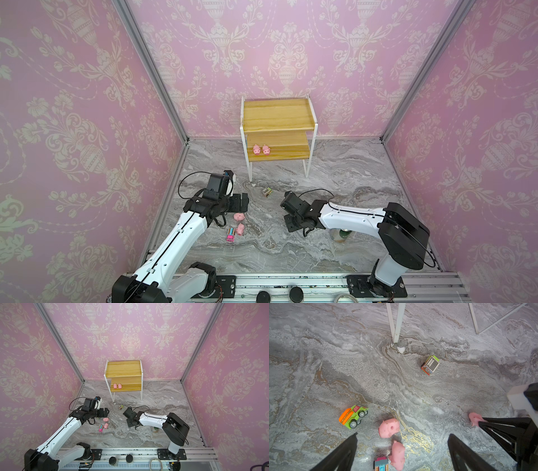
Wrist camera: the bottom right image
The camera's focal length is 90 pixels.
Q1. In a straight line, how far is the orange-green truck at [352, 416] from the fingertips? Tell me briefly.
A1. The orange-green truck at [352, 416] is located 5.2 inches from the end effector's fingertips.

